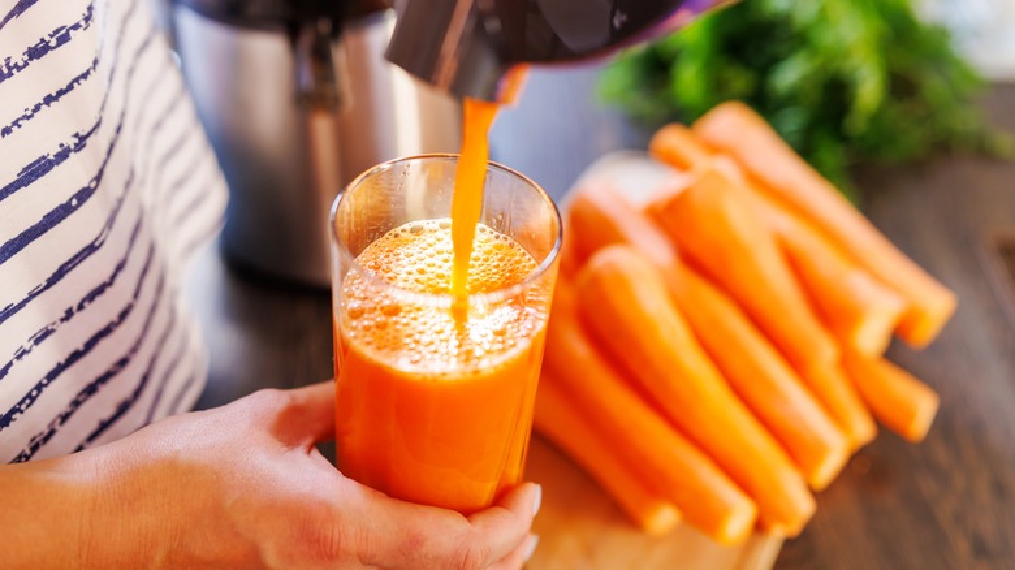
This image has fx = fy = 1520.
Estimate the camera's range to point [16, 89].
[A] 40.3 inches
[B] 19.0 inches
[C] 9.0 inches
[D] 4.2 inches
B
How far back from the lens is the orange carrot at pixel [721, 337]?
[A] 27.5 inches
[B] 58.1 inches
A
Checking: how far is the glass of carrot juice at pixel [435, 337] from my camera right now?
[A] 34.3 inches
[B] 10.1 inches
[C] 18.6 inches
C
